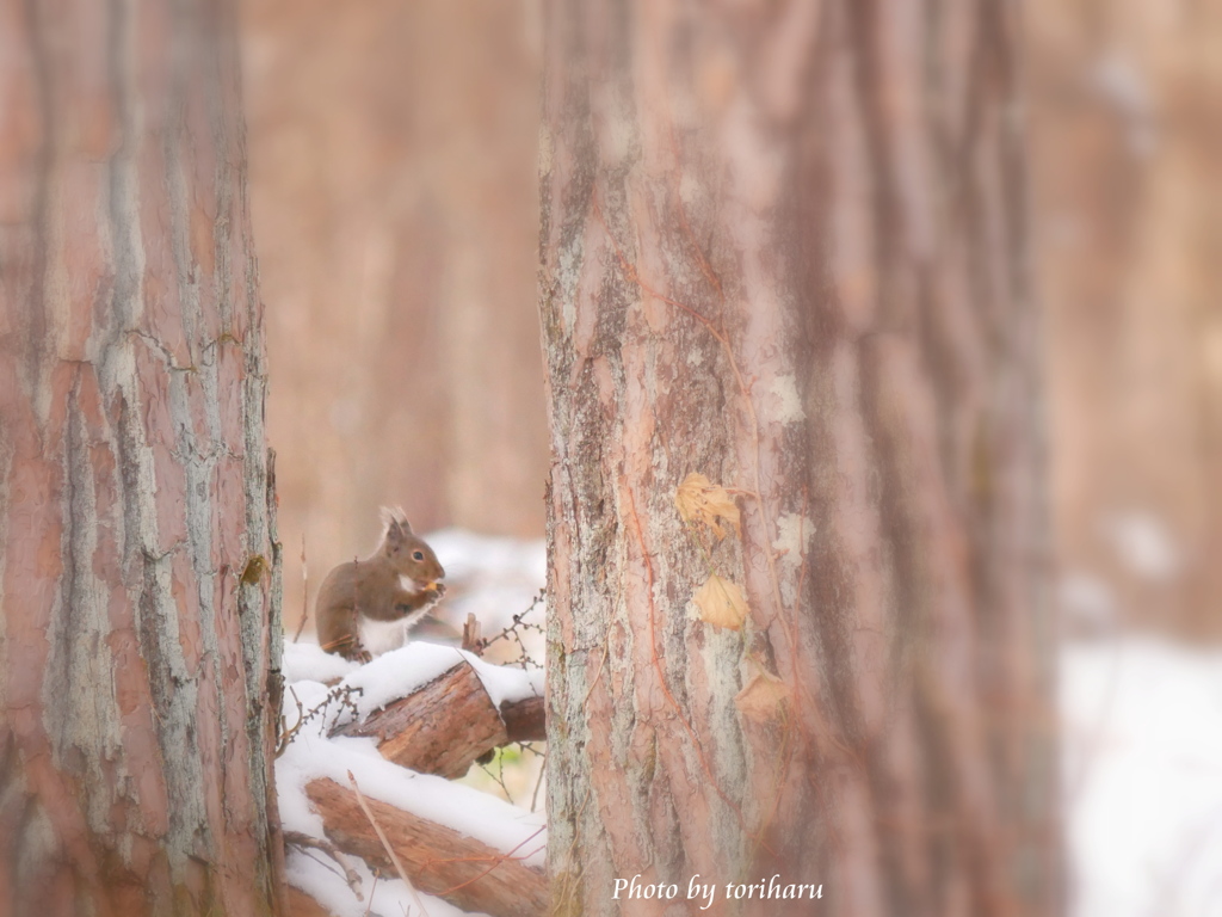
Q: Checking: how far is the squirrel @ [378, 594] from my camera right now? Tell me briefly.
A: It's about 1.43 meters away.
